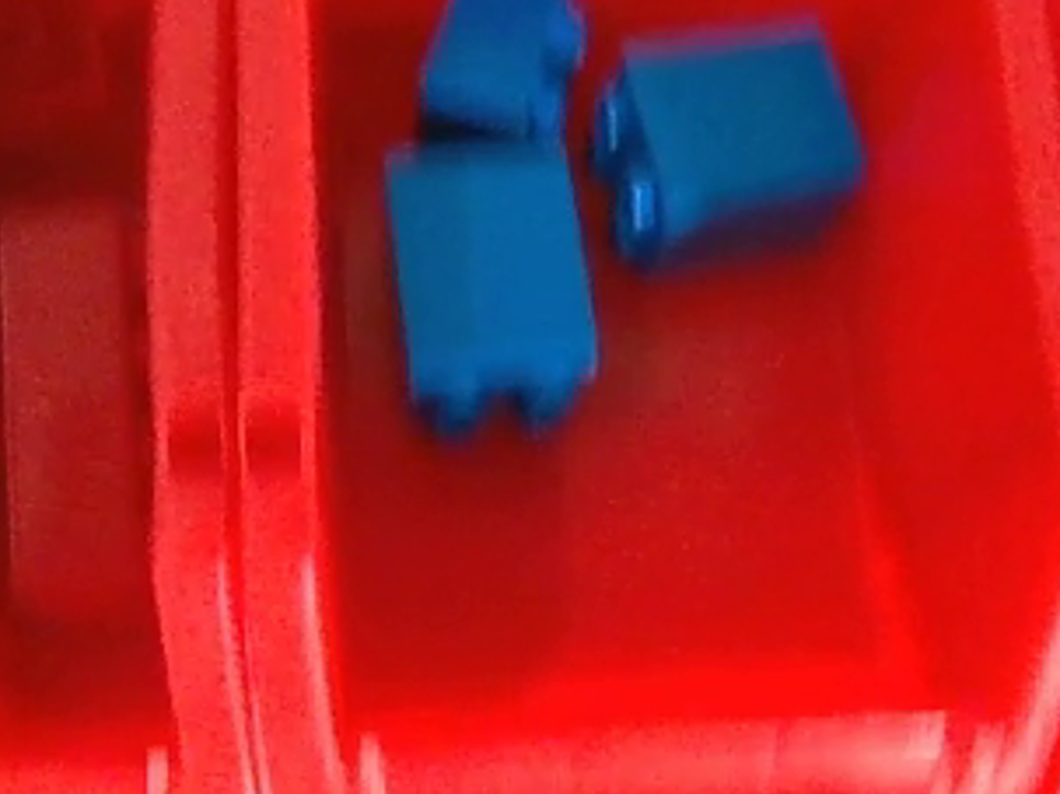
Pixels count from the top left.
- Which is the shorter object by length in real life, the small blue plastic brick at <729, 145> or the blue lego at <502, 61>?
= blue lego
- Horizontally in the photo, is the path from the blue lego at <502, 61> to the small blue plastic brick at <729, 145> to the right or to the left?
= right
